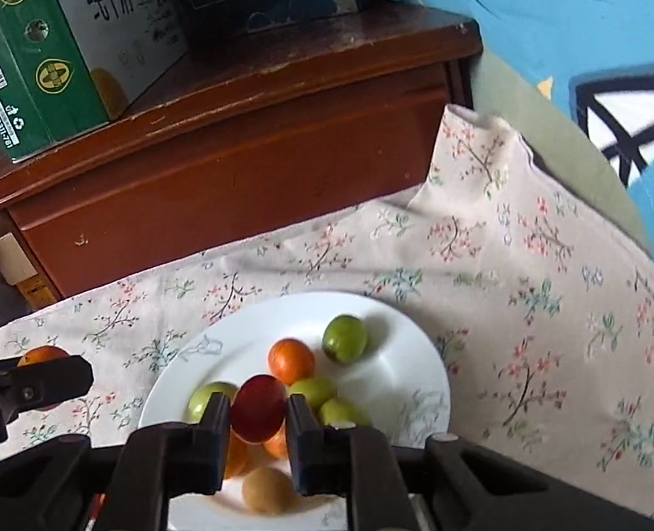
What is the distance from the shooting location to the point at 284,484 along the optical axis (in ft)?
0.755

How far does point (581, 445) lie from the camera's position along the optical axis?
227mm

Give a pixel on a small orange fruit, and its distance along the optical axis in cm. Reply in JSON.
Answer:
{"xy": [290, 361], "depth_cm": 29.4}

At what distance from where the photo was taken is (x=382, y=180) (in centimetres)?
43.3

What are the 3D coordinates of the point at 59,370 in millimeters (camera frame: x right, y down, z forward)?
(-102, 40, 156)

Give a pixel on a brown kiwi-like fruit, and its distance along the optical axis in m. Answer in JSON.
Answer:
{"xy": [268, 490], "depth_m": 0.227}

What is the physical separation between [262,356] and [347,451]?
0.247 meters

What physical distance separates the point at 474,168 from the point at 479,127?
0.131 ft

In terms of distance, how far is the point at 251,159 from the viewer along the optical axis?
1.309ft

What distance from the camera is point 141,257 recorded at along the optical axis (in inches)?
17.27

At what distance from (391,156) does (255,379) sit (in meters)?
0.320

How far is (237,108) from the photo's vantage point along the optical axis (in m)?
0.353

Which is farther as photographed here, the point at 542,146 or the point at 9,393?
the point at 542,146

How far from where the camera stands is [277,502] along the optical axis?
0.226 meters

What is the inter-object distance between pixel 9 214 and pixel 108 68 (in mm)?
180

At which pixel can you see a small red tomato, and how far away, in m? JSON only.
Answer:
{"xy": [258, 408], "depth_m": 0.134}

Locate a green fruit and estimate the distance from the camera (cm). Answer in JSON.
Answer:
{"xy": [345, 338], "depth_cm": 30.4}

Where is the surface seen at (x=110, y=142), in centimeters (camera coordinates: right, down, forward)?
(-17.5, -10.4, 34.9)

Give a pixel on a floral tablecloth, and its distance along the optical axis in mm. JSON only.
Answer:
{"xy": [545, 325], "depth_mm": 303}

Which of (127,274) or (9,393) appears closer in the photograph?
(9,393)

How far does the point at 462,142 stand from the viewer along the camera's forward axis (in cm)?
35.8

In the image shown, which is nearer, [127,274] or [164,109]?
[164,109]
